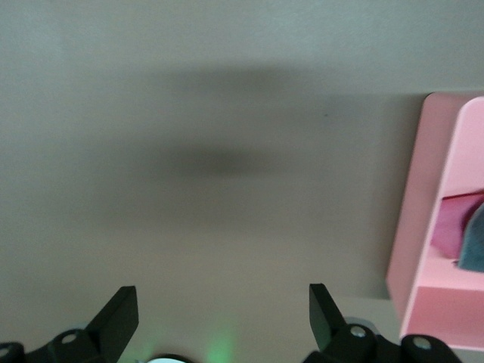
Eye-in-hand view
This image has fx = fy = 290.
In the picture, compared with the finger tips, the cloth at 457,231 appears higher.
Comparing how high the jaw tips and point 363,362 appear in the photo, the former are higher.
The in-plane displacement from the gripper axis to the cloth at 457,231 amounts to 29.7 centimetres right and 3.0 centimetres down.
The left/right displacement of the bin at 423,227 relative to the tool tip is 22.5 centimetres right.
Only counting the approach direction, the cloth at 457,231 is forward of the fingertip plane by 21.7 centimetres.
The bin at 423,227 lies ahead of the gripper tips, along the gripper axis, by 17.6 centimetres.
